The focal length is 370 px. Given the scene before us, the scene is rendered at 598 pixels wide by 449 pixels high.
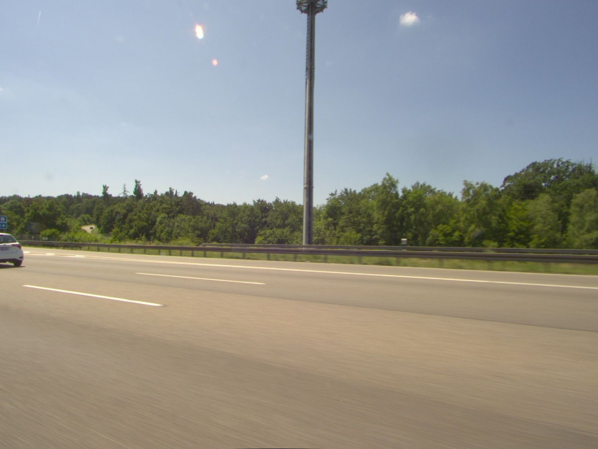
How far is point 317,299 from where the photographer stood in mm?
8222

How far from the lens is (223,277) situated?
1216 cm

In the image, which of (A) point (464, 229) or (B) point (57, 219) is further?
(B) point (57, 219)

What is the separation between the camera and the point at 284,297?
8356mm

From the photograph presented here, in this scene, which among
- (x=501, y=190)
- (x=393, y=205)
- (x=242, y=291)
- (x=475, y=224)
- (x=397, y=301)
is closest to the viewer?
(x=397, y=301)

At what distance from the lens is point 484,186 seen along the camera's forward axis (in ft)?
156

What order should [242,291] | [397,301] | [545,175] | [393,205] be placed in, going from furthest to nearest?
1. [545,175]
2. [393,205]
3. [242,291]
4. [397,301]

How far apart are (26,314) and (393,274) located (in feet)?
36.2

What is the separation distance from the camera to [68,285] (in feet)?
32.3

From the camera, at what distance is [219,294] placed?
8686mm

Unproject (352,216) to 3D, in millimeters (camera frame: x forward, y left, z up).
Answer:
(51575, -7375, 1054)

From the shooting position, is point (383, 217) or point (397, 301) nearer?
point (397, 301)

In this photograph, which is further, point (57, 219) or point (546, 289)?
point (57, 219)

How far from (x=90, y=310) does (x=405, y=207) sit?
169 ft

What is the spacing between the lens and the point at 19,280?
10.8m

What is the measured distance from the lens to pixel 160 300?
790 centimetres

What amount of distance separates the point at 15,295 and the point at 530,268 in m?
18.5

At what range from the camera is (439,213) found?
5061cm

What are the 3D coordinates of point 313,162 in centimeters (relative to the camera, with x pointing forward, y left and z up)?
(5197, -195, 837)

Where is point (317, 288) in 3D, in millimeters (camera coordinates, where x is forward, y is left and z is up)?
(9867, -484, -1646)

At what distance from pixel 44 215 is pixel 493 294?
64174 millimetres

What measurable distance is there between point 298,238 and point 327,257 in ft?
126

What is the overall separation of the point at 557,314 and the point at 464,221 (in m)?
44.3
